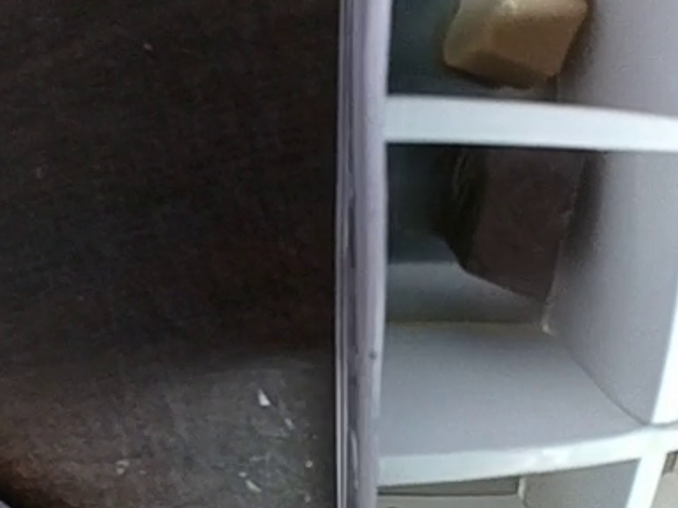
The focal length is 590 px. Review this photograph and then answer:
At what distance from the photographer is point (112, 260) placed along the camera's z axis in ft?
0.39

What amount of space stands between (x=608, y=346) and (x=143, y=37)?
104 millimetres

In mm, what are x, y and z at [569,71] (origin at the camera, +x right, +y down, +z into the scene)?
(44, -35, 104)

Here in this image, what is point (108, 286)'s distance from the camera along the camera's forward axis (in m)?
0.12

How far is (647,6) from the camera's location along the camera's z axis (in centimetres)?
7.9

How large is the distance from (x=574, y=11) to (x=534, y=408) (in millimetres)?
68

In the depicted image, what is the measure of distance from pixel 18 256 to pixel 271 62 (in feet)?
0.22

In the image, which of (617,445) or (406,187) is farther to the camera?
(406,187)

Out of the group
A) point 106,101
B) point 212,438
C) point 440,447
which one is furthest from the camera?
point 212,438

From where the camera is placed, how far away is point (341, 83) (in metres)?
0.11

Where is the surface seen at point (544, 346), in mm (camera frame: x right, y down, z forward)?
(41, 19, 113)

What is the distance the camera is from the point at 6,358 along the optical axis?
0.12m

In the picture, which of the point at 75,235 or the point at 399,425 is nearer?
the point at 399,425

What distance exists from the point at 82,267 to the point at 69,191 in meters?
0.02

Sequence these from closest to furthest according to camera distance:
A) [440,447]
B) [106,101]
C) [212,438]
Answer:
1. [440,447]
2. [106,101]
3. [212,438]

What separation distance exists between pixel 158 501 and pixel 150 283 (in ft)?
0.18

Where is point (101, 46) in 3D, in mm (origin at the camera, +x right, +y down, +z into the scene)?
(-47, -41, 107)

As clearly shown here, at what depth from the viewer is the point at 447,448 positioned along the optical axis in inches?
3.06

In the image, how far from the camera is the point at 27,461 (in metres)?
0.13

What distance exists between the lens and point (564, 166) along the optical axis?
95 millimetres

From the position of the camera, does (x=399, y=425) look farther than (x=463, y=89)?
No

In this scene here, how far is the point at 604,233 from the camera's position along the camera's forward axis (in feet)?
0.32
